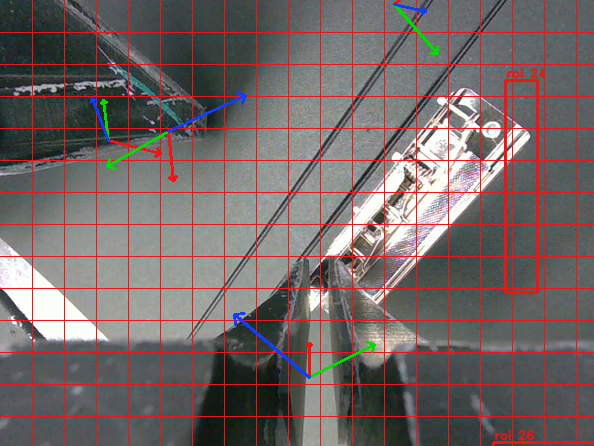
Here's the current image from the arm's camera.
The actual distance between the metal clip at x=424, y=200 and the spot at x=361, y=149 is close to 3.0 centimetres.
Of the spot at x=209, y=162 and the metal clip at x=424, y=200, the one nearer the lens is the metal clip at x=424, y=200.
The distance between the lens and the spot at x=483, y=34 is 12.8 centimetres.
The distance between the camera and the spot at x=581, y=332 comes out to 13.2 centimetres.
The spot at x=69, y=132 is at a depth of 13.9 centimetres.
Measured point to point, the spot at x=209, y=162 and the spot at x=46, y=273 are 12.9 centimetres apart.
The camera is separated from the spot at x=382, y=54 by 14.2 centimetres.
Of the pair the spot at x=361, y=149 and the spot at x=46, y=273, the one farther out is the spot at x=46, y=273.
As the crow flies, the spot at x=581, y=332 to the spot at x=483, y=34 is 10.7 centimetres.
